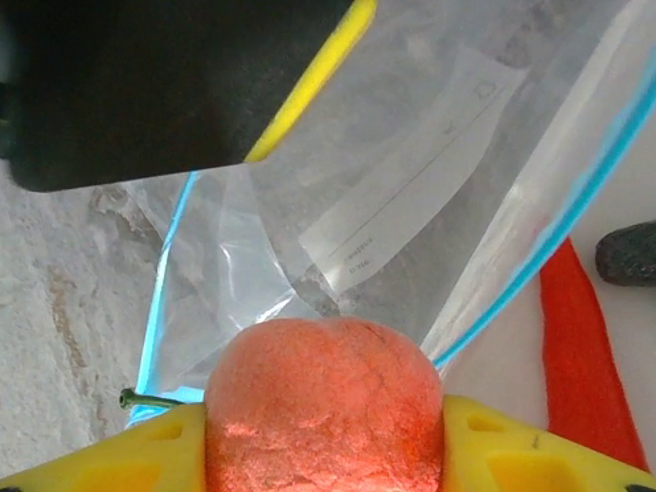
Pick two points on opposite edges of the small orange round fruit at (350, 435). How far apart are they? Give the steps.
True span ≈ 3.7 cm
Edge pixels: (206, 435), (442, 435)
Span in the image = 442 − 206 = 236 px
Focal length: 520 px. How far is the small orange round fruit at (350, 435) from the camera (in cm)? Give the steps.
Depth = focal length × true span ÷ span in the image = 520 × 3.7 ÷ 236 = 8.2 cm
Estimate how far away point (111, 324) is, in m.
0.302
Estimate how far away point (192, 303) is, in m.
0.290
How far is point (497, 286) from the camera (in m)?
0.239
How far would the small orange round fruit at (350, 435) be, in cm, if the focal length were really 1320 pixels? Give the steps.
Depth = focal length × true span ÷ span in the image = 1320 × 3.7 ÷ 236 = 20.7 cm
